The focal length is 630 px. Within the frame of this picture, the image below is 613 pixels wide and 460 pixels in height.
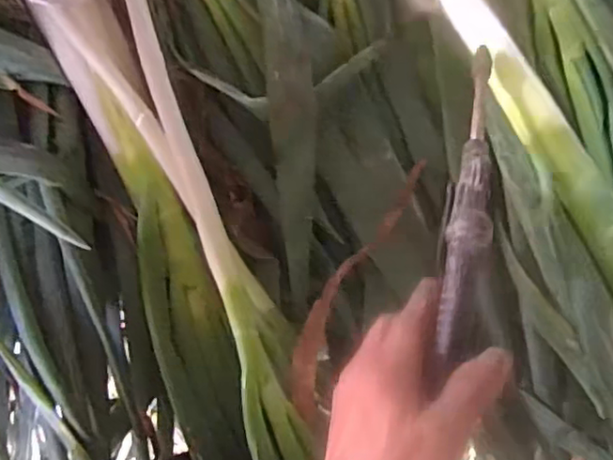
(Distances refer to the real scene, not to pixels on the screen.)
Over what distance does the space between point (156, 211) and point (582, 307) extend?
328mm

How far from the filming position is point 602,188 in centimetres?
38.8

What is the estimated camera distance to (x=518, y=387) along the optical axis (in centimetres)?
50.3

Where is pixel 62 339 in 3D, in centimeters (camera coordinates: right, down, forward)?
(-20.3, 9.4, 51.3)

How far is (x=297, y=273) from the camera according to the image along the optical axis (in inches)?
20.27

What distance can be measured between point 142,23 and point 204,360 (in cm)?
27.3

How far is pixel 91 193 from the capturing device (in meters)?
0.564

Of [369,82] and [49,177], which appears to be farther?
[369,82]

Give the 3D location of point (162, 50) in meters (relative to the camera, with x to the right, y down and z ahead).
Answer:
(-0.116, -0.139, 0.543)

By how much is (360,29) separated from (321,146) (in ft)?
0.391

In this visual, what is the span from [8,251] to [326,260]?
0.255 meters

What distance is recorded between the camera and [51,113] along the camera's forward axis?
0.542 meters

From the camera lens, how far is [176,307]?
0.508 meters

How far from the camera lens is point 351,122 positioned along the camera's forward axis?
547 millimetres

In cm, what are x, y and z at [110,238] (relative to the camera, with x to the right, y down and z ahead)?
(-17.6, 1.3, 56.9)

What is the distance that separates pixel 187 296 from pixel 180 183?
9.0 centimetres

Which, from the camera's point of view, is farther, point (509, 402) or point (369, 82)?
point (369, 82)

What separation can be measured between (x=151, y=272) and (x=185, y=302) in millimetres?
36

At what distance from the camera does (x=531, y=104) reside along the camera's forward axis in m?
0.424

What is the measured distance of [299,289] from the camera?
514 mm

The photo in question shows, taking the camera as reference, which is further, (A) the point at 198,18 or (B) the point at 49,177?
(A) the point at 198,18
